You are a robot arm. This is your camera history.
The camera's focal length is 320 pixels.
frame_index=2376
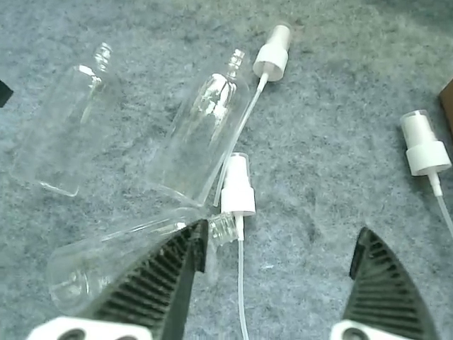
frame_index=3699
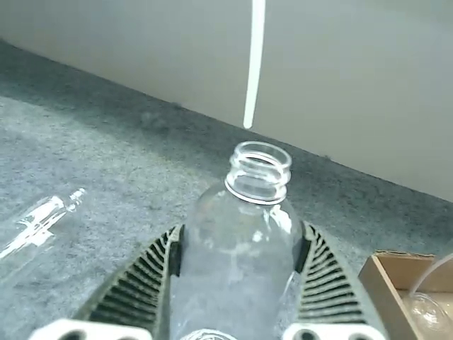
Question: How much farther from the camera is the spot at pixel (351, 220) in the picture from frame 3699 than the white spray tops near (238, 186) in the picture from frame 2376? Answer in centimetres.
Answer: 14.5 cm

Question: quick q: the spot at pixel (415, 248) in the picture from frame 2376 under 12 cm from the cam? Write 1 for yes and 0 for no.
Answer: 0

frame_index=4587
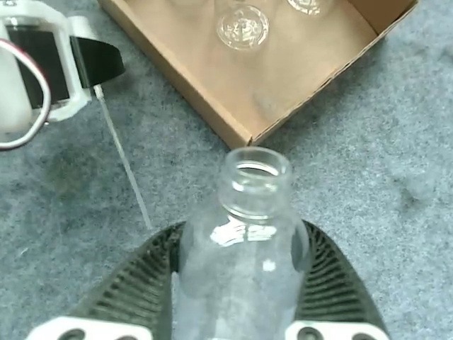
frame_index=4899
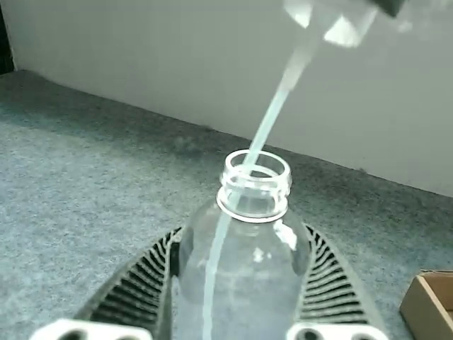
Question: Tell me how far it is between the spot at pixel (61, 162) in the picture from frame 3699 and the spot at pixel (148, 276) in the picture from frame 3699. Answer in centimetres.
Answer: 29.2 cm

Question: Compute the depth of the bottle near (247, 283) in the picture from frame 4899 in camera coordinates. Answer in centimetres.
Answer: 10.7 cm

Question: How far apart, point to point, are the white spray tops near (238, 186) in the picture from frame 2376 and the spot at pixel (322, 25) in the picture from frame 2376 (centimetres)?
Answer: 15.0 cm

